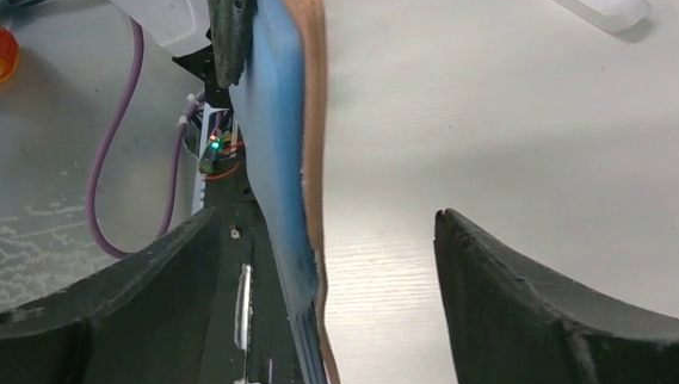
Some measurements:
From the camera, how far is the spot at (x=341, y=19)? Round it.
21in from the camera.

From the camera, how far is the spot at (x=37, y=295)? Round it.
21in from the camera.

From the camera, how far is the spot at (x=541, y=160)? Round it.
17in from the camera.

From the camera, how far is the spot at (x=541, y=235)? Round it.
16in from the camera.

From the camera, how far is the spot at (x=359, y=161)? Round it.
18in from the camera.

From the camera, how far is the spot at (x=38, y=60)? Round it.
26in from the camera.

